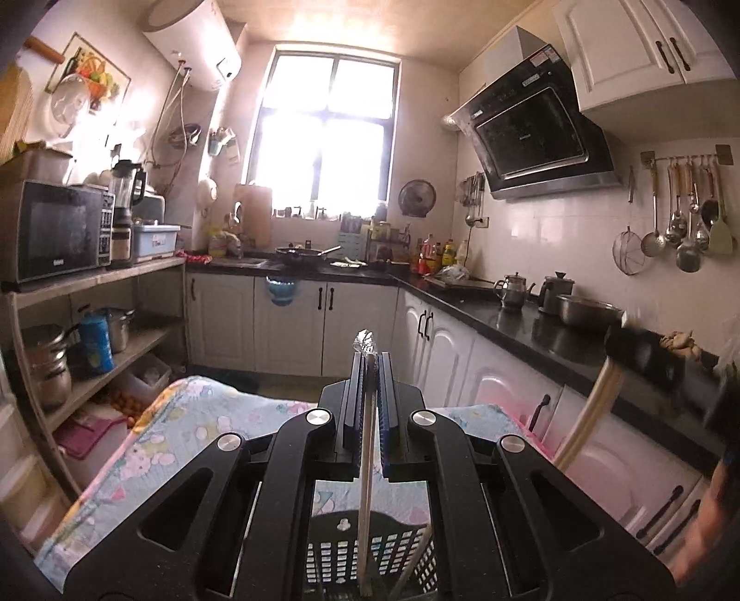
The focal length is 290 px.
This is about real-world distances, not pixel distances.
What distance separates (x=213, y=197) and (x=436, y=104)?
6.357ft

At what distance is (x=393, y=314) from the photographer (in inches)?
65.22

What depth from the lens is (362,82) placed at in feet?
6.51

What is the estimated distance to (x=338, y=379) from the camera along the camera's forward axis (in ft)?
5.52

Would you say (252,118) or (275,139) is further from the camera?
(275,139)

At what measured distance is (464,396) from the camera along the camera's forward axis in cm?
87.5

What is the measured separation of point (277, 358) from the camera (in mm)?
1595

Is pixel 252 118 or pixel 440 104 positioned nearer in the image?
pixel 252 118

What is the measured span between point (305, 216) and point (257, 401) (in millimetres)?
1729

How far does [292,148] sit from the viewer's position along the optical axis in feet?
6.52

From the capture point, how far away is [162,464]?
0.30 m

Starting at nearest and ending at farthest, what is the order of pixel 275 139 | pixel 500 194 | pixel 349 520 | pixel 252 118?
pixel 349 520
pixel 500 194
pixel 252 118
pixel 275 139

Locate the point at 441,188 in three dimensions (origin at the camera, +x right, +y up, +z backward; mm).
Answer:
(576, 847, -2109)

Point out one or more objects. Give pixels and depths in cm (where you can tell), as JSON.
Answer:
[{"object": "black counter", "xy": [555, 338], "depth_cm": 65.6}, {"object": "steel bowl", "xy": [588, 310], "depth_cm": 71.7}, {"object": "dark basket", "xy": [370, 555]}, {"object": "kettle", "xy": [511, 291], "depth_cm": 102.0}, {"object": "bright window", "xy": [324, 134]}, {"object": "flowered cloth", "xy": [185, 416], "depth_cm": 42.8}]

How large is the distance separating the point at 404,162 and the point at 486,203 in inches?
29.29

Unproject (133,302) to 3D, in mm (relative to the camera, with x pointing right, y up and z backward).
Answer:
(-1417, -43, -1279)

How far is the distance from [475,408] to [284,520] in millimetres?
682

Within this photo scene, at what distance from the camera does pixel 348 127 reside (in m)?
2.03
